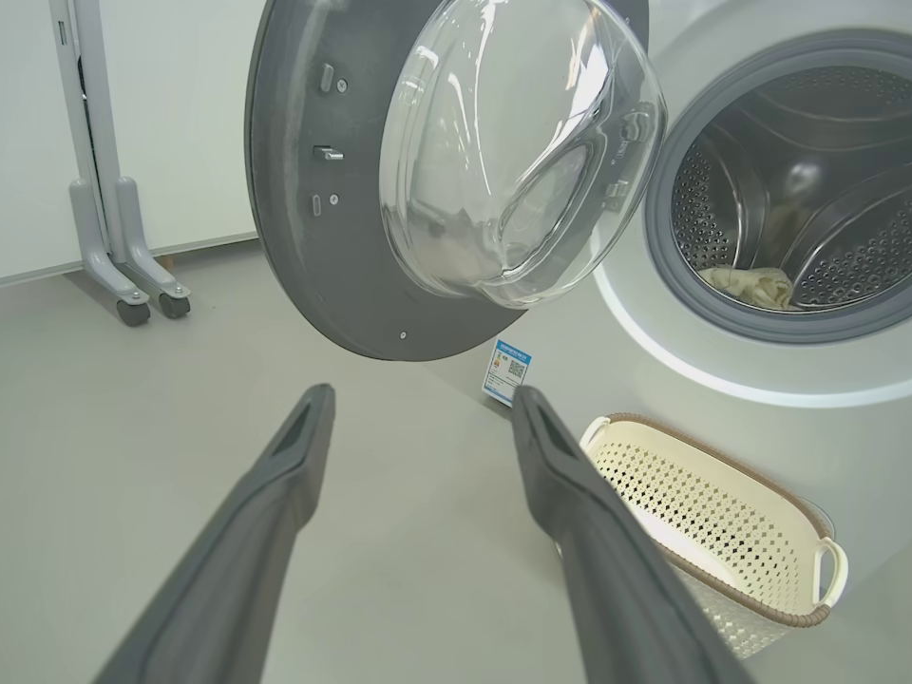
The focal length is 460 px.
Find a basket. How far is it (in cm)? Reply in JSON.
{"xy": [739, 535], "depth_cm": 62.0}
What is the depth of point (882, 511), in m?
0.529
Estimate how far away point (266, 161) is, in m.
0.288
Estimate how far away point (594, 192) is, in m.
0.396
